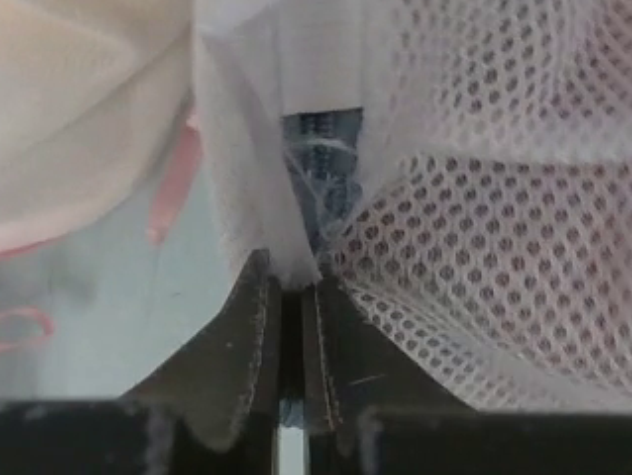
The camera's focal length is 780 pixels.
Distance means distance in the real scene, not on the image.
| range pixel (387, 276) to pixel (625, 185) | 5cm |
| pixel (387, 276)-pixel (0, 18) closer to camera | pixel (387, 276) |
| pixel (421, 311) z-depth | 15cm |
